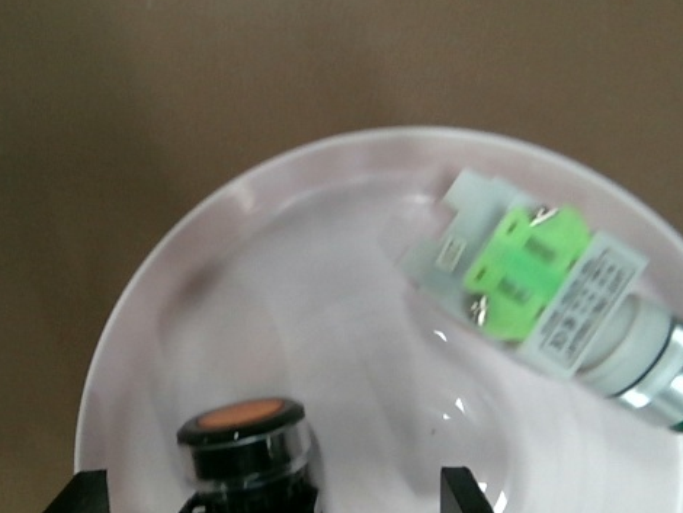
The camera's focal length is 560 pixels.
The spot at pixel column 406, row 411 appears at a camera distance of sixteen centimetres.
The camera's distance to the spot at pixel column 654, row 146 comes out to seventeen centimetres.
From the viewpoint of this photo, the spot at pixel column 590, row 443 is sixteen centimetres away.
